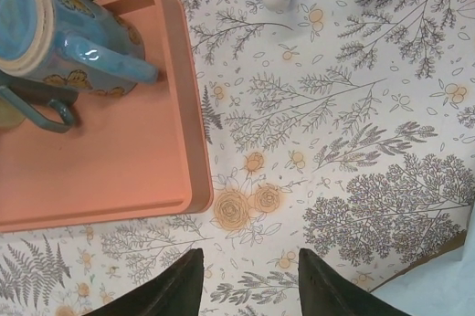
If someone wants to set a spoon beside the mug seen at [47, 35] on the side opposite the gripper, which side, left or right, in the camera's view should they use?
left

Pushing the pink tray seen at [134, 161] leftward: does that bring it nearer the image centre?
no

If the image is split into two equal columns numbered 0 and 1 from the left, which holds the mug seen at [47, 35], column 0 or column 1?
column 0

